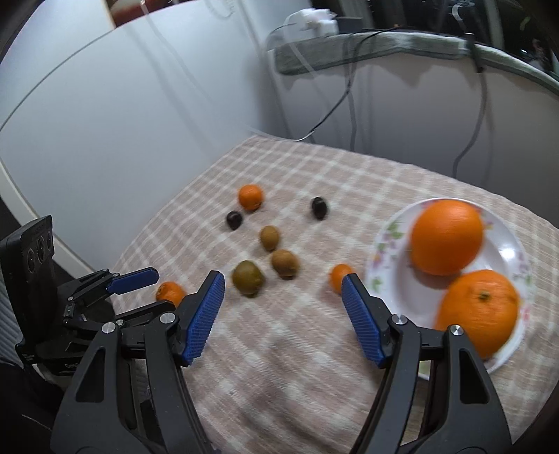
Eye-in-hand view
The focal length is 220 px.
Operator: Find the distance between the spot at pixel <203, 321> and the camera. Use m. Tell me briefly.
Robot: The distance from the camera to the spot at pixel <203, 321> is 0.078 metres.
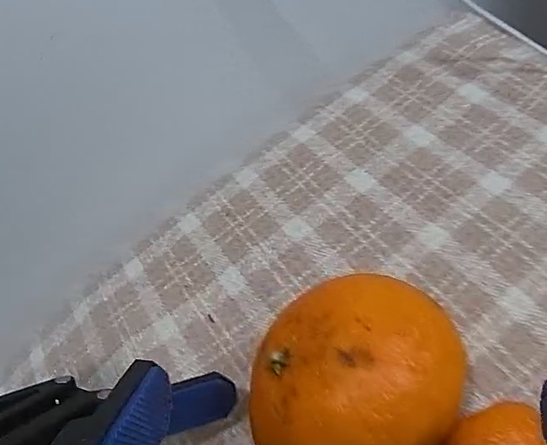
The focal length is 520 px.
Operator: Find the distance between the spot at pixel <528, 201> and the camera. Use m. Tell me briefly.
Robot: The distance from the camera to the spot at pixel <528, 201> is 0.197 metres.
